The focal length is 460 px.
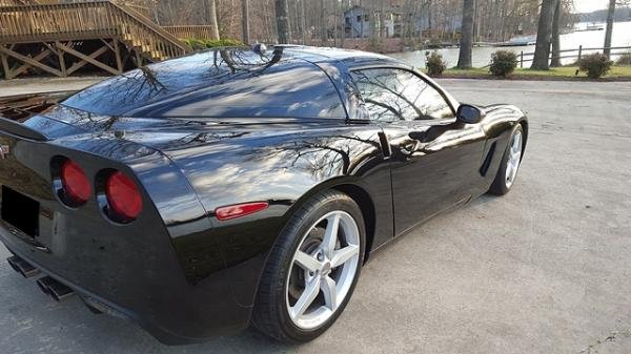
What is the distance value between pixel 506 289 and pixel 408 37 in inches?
3036

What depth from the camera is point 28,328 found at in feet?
7.82

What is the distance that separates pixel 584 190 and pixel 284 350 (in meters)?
3.78

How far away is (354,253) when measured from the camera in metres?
2.53

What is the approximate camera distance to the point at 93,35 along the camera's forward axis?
1517 cm

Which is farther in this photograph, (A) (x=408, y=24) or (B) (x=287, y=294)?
(A) (x=408, y=24)

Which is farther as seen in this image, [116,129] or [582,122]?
[582,122]

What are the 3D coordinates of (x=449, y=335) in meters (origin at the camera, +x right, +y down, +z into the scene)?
(0.70, 0.83, 2.40)

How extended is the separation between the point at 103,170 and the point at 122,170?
109 mm

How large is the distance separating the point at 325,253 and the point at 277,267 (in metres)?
0.42

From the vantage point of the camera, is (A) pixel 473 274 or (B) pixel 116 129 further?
(A) pixel 473 274

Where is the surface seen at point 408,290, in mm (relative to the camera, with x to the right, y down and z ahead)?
(570, 696, 2830)

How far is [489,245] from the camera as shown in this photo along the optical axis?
11.3ft

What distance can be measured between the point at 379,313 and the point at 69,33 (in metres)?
16.0

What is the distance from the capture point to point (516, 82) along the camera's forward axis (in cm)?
1554

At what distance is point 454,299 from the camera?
2736mm

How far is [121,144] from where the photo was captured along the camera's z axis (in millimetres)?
1814

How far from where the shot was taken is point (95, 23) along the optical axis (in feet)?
49.5

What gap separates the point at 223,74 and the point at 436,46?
233 ft

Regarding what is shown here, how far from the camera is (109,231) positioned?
174cm

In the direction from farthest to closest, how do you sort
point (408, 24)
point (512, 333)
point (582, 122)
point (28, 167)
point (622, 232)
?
1. point (408, 24)
2. point (582, 122)
3. point (622, 232)
4. point (512, 333)
5. point (28, 167)

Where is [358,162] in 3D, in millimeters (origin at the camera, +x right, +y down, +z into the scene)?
(224, -77, 2424)

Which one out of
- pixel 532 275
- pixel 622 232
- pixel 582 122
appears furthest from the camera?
pixel 582 122
